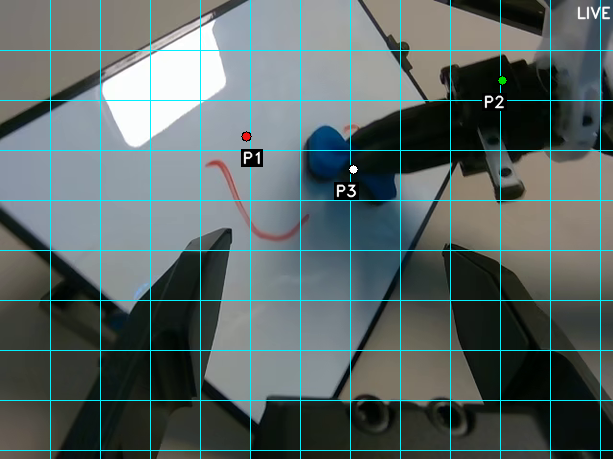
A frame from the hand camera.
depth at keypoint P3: 0.254 m.
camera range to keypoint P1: 0.215 m.
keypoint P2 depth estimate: 0.219 m.
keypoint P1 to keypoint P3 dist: 0.077 m.
